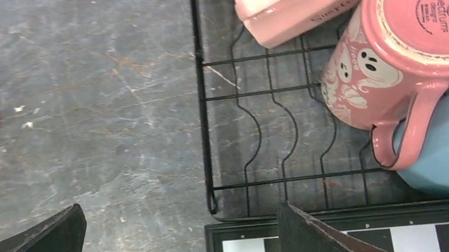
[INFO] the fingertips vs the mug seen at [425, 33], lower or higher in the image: lower
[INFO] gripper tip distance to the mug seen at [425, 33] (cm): 18.9
